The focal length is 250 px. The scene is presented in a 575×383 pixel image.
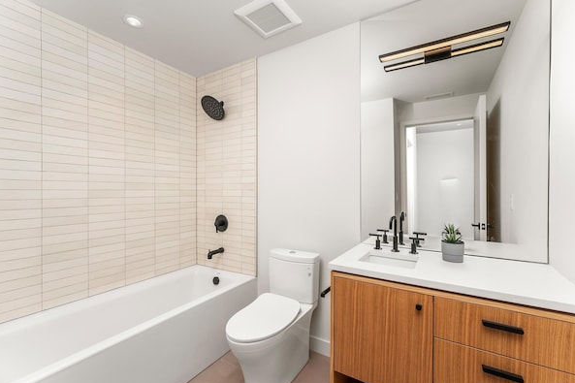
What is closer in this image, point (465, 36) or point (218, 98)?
point (465, 36)

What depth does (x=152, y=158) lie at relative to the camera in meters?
2.35

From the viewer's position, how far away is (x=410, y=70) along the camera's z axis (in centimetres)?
172

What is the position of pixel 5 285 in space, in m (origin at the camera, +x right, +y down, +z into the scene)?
(-1.69, 0.57, 1.55)

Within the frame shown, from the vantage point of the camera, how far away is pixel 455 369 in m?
1.08

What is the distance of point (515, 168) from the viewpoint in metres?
1.42

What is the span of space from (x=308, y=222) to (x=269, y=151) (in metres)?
0.72

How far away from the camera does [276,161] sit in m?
2.22

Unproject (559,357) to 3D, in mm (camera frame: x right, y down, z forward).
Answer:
(980, 596, 899)

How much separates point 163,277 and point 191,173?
1059mm

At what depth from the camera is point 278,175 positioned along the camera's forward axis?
2214 mm

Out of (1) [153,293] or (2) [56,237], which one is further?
(1) [153,293]

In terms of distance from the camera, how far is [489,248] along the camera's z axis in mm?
1491

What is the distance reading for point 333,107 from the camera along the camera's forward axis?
1.96m

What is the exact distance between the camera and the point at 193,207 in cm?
273

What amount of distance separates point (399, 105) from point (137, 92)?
7.10 ft

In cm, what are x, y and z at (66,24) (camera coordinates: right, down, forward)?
(-155, -117, 180)

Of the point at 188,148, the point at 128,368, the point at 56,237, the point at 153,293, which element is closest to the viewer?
the point at 128,368

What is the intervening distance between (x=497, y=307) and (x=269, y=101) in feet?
6.75

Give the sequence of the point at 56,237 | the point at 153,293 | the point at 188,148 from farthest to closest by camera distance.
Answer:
1. the point at 188,148
2. the point at 153,293
3. the point at 56,237

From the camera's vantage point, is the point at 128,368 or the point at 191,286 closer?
the point at 128,368

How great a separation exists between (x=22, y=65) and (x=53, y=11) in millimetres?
447

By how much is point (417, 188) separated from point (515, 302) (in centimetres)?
85
